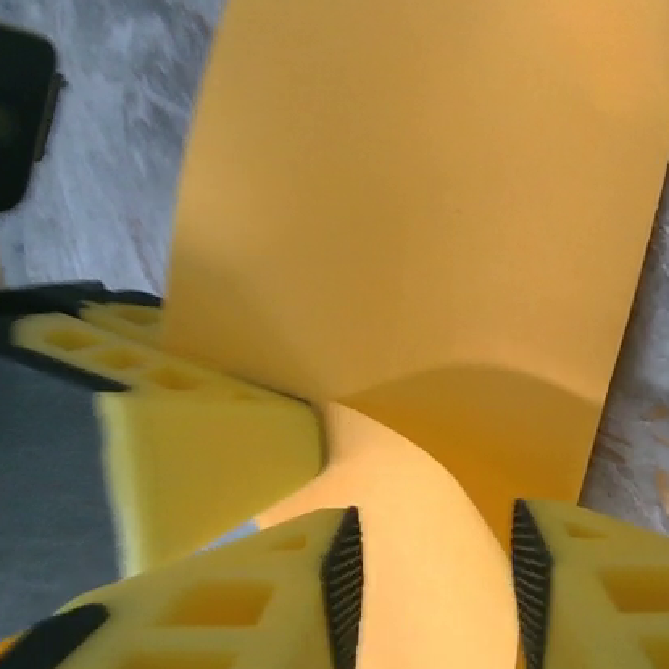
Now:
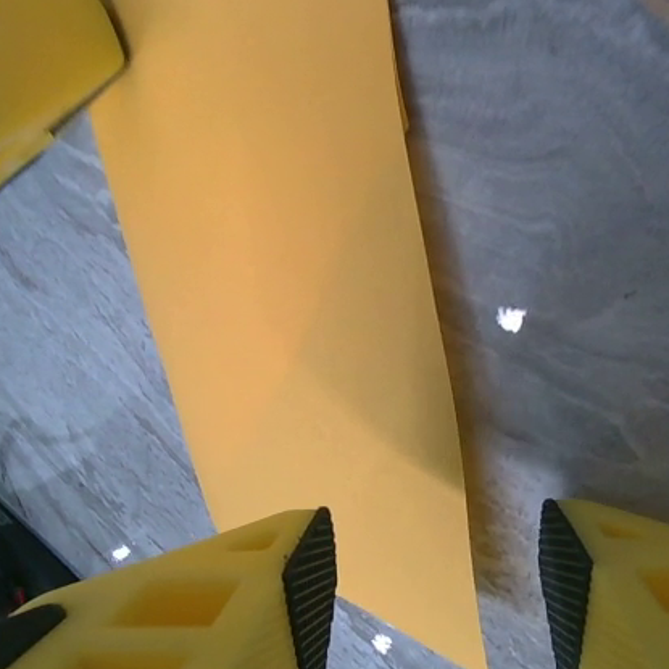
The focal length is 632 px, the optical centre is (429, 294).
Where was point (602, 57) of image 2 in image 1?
[635, 514]
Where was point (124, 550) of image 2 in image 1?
hidden
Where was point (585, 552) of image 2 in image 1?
on the gripper
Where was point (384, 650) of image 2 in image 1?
out of view
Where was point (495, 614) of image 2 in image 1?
out of view
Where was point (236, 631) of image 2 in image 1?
on the gripper
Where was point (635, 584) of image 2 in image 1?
on the gripper
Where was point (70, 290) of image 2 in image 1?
hidden
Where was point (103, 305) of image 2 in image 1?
hidden
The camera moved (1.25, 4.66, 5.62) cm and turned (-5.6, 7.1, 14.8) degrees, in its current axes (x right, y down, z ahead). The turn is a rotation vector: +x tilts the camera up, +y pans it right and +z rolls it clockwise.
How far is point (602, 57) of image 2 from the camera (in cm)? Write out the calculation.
Match in image 1: (635, 514)
Lens distortion: small
Without the rotation = (635, 514) rotated by (5.6, -7.1, -14.8) degrees = (586, 395)
Parallax in y = 395 − 57 = 338 px
Pixels from centre = 395 − 294 = 101 px
Depth = (focal length × move down − pixels from centre × move ahead) / parallax = (632 × 4.66 − 101 × 5.62) / 338 = (2945.12 − 567.62) / 338 = 2377.5 / 338 = 7.0 cm
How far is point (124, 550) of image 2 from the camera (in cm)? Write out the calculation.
Match in image 1: hidden, so can't triangulate
Depth ≈ 25.1 cm
